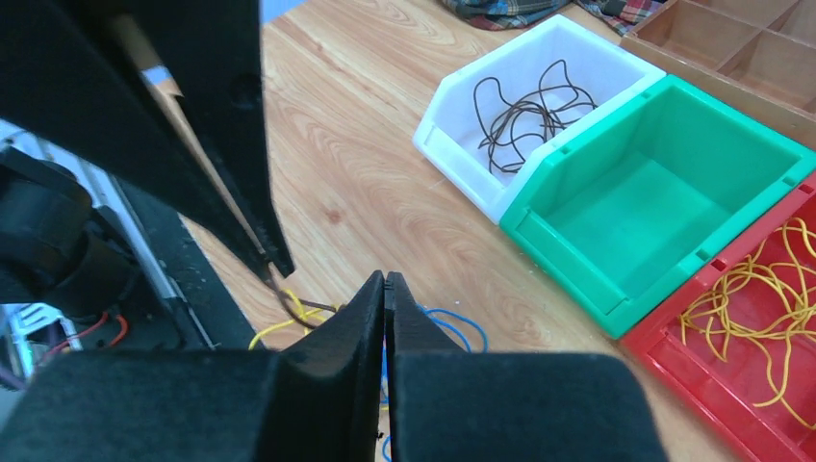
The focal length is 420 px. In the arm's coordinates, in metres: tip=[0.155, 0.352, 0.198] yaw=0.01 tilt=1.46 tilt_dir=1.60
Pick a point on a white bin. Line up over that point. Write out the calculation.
White bin: pixel (610, 72)
Where the gripper would land: (426, 396)
Gap right in the picture ≈ 0.177 m
Gap up in the picture ≈ 0.255 m
Picture right, in the arm's axes = (cos(yaw), sin(yaw)) = (cos(0.01), sin(0.01)) = (1.000, 0.010)
Picture up, in the arm's axes = (-sin(yaw), cos(yaw)) = (-0.010, 1.000)
Move = gap right × picture right + gap up × picture up = 0.177 × (1.000, 0.010) + 0.255 × (-0.010, 1.000) = (0.174, 0.257) m
Target = tip + move = (0.155, 0.352) + (0.174, 0.257) = (0.329, 0.609) m
Length of the move = √(0.174² + 0.257²) = 0.310 m
Lined up to begin with (within 0.02 m)? 0.310 ≥ 0.02, so no
